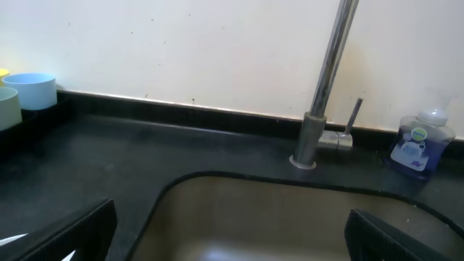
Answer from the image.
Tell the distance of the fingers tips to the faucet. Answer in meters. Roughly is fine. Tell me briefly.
0.33 meters from the fingertips.
